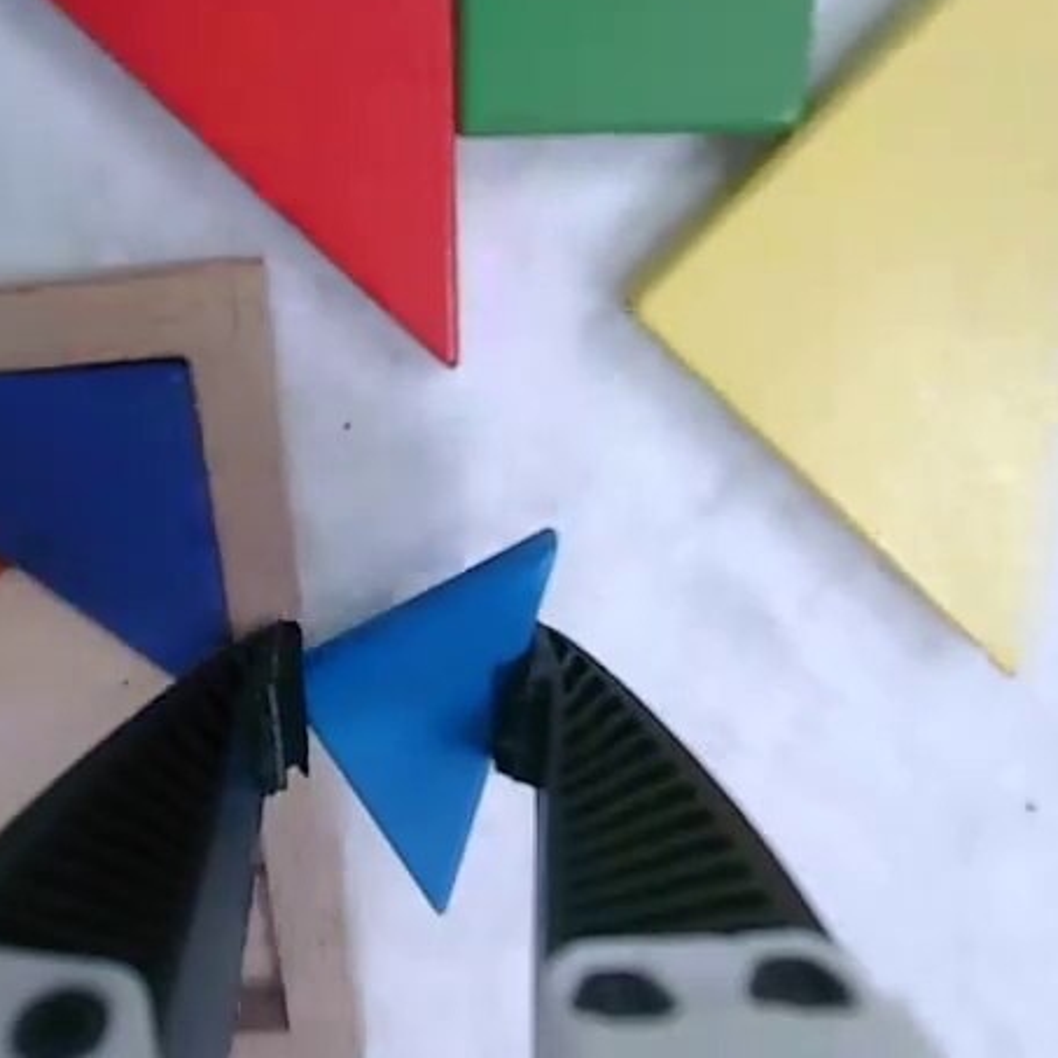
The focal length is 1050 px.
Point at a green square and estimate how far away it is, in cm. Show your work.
Position in the image: (638, 33)
Opposite edges: (458, 37), (811, 37)
Apparent span = 811 − 458 = 353 px
Actual span ≈ 3.6 cm
Depth = focal length × actual span ÷ apparent span = 1050 × 3.6 ÷ 353 = 10.7 cm
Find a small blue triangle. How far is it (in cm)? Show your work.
Position in the image: (426, 755)
Opposite edges: (304, 660), (493, 721)
Apparent span = √((493 − 304)² + (721 − 660)²) = 199 px
Actual span ≈ 2.4 cm
Depth = focal length × actual span ÷ apparent span = 1050 × 2.4 ÷ 199 = 12.7 cm
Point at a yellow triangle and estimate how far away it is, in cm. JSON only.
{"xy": [919, 288], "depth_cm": 11.9}
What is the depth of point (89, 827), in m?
0.09
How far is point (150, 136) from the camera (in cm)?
11.8
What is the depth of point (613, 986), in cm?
7.5
